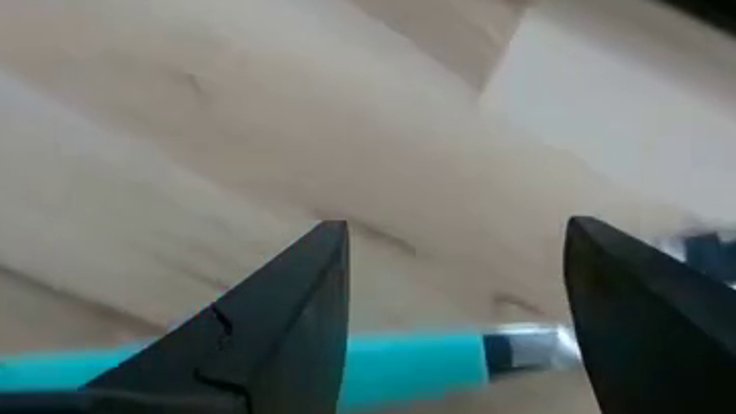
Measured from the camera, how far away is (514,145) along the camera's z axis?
0.149 metres

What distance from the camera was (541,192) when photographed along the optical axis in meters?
0.147

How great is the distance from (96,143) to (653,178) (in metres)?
0.123

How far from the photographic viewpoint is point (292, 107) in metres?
0.149

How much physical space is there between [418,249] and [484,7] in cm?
6.3

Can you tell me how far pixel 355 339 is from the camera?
12.6 cm

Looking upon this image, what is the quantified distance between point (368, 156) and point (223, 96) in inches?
1.37

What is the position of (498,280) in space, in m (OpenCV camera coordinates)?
(0.028, 0.015, 0.140)

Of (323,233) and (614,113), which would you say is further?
(614,113)

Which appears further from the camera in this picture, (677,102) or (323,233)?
(677,102)

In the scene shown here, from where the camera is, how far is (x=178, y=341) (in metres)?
0.071

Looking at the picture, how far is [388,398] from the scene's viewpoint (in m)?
0.124

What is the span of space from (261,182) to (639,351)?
3.31 inches

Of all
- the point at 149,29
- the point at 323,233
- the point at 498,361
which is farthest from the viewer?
the point at 149,29

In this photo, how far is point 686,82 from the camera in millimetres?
157

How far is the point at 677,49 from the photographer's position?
0.159 meters

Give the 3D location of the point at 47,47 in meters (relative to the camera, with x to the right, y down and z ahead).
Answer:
(-0.071, -0.036, 0.149)

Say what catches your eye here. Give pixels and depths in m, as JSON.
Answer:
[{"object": "teal-handled spoon", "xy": [412, 364], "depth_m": 0.124}]
